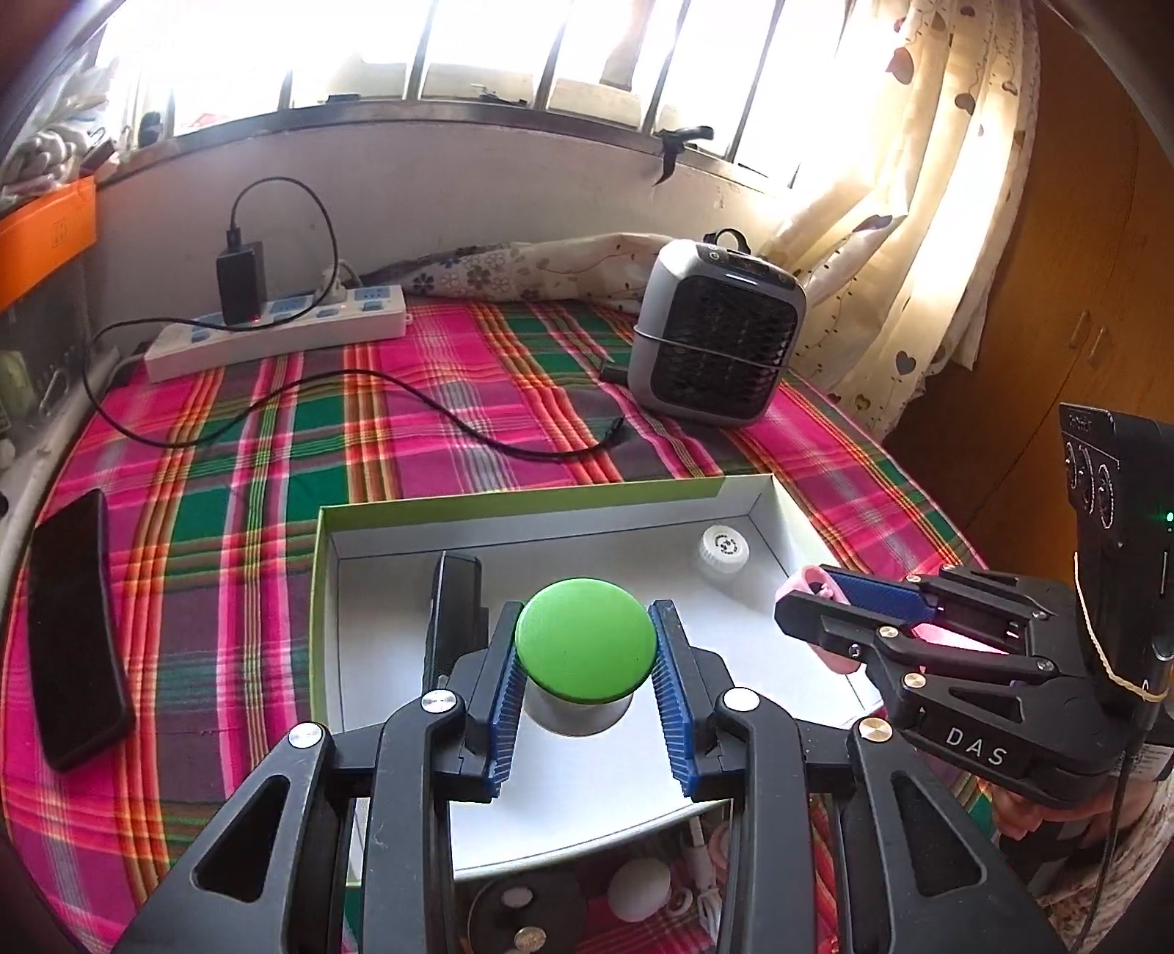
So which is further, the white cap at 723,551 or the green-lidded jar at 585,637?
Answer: the white cap
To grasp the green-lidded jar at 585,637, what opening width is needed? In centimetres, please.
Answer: 3.1 cm
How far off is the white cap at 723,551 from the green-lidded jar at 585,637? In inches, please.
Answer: 5.6 in
